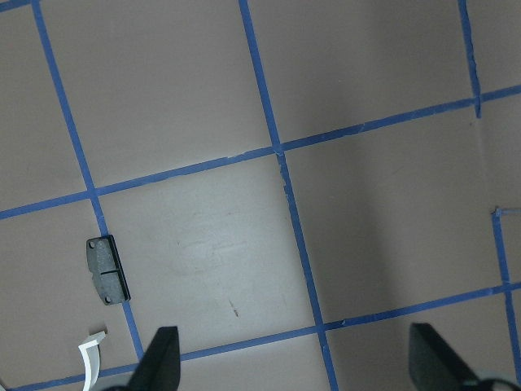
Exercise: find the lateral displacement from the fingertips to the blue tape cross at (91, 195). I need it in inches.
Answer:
left: 9.1 inches
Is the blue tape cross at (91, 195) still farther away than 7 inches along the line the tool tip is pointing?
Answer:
yes
